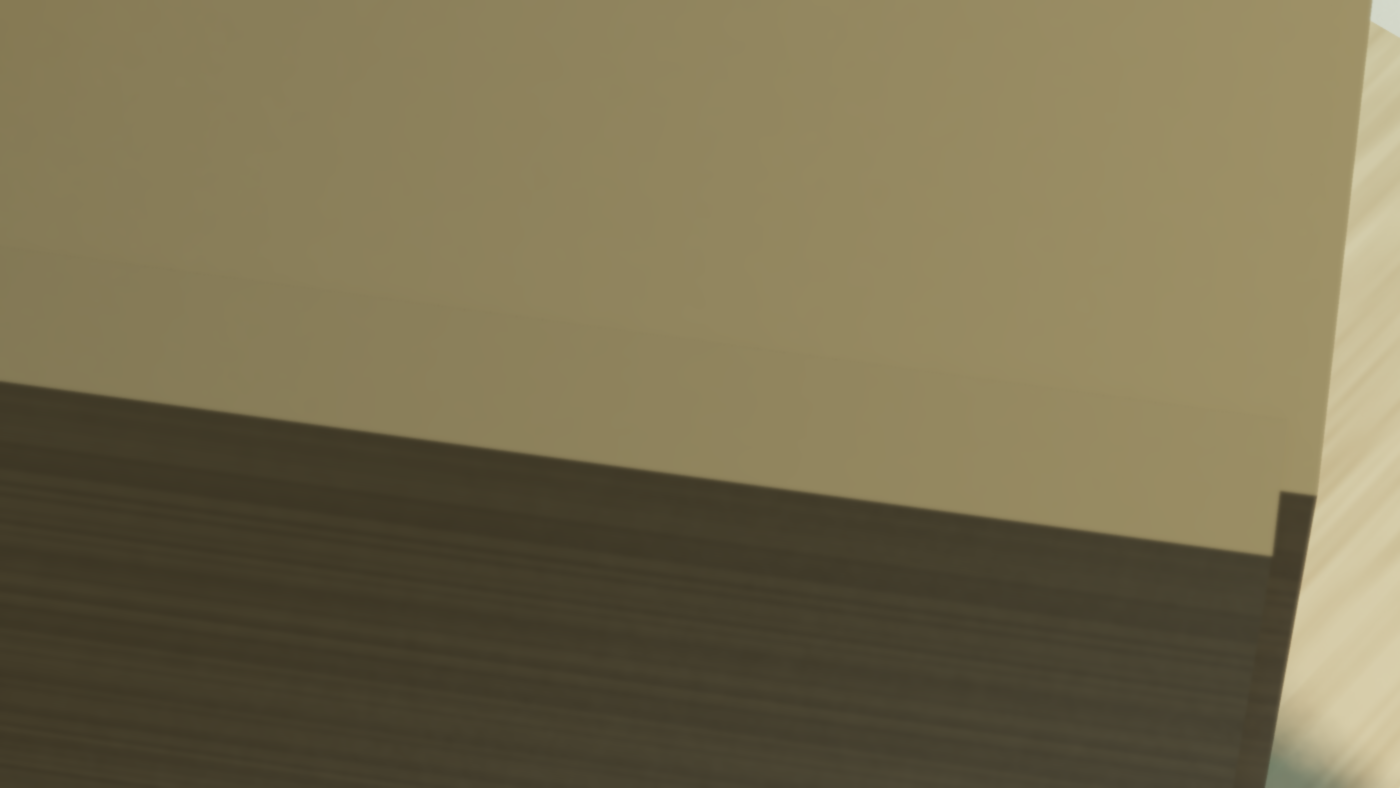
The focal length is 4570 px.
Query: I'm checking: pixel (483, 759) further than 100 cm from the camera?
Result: no
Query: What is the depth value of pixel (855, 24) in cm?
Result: about 46.0 cm
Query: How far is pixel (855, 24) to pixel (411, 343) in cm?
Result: about 6.0 cm
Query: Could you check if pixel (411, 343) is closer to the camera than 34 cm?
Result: no
